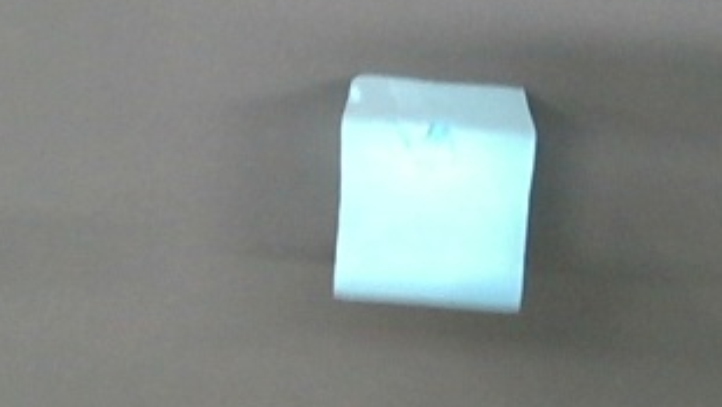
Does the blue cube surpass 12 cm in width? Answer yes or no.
no

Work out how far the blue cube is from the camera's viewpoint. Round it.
approx. 27 cm

